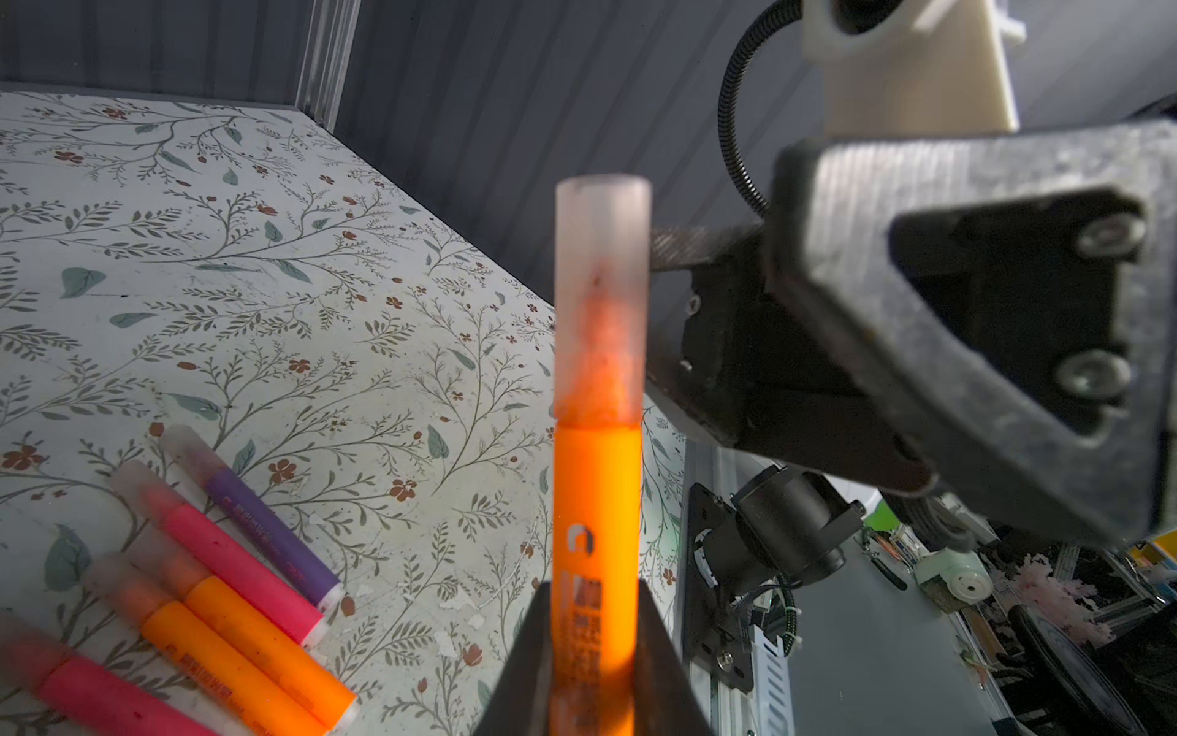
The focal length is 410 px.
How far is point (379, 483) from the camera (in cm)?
29.8
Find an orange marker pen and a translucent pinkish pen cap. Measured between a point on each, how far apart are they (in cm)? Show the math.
Orange marker pen: at (602, 527), depth ≈ 6.6 cm
Translucent pinkish pen cap: at (181, 443), depth ≈ 24.1 cm
Gap in the image plane ≈ 24.1 cm
Depth gap = 24.1 − 6.6 = 17.5 cm
Distance = √(gap in the image plane² + depth gap²) = √(24.1² + 17.5²) = 29.8 cm
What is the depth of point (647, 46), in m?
0.51
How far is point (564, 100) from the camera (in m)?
0.56
